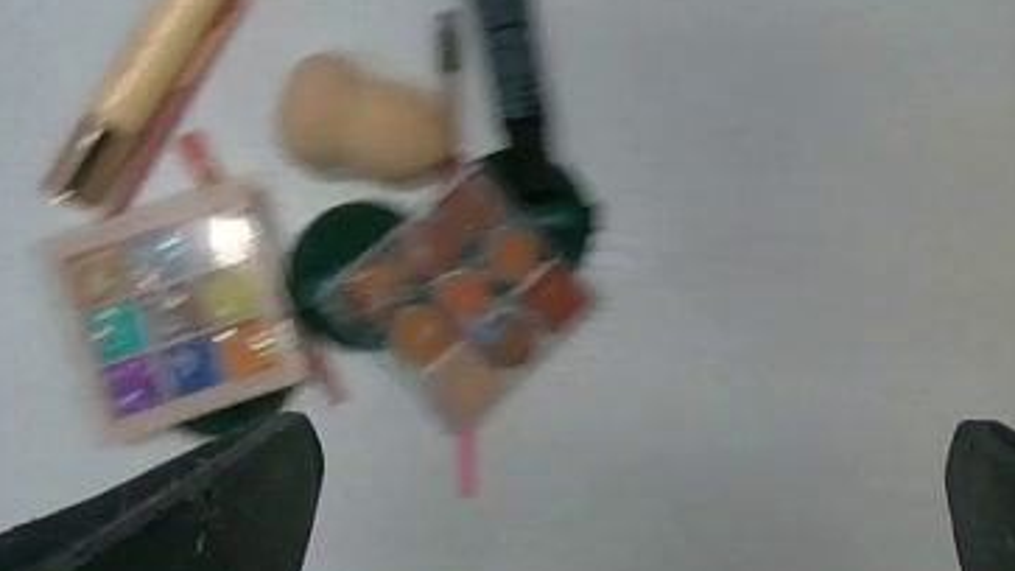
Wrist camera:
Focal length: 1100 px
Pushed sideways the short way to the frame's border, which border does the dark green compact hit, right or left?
Left
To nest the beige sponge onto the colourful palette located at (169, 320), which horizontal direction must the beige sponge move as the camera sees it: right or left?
Left
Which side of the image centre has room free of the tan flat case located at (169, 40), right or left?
Right
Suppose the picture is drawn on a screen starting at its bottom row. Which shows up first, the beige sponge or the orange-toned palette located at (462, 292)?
The orange-toned palette
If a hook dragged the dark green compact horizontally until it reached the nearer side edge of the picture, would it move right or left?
Left
